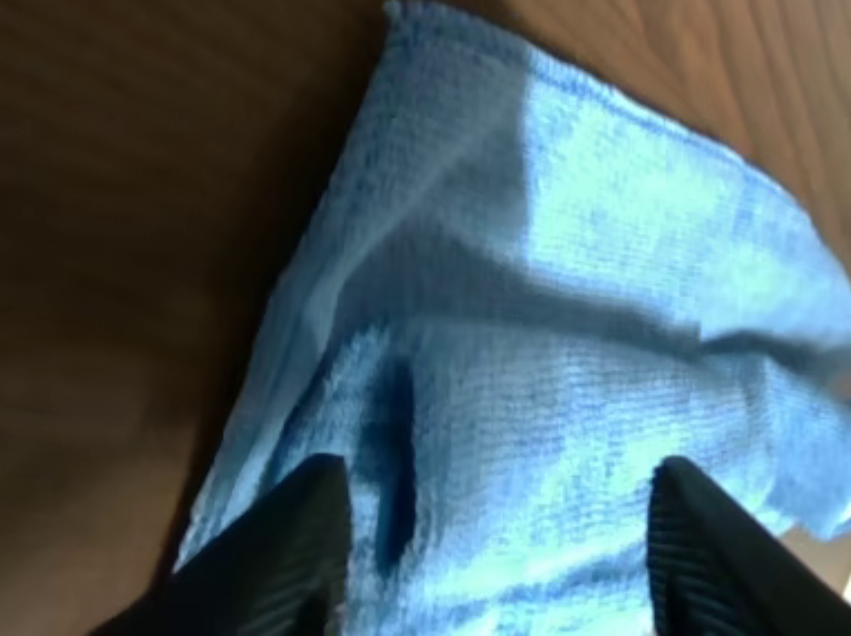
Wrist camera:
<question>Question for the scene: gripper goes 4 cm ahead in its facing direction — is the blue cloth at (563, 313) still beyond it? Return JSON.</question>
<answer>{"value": true}</answer>
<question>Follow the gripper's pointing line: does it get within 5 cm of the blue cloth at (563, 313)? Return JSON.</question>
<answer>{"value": true}</answer>
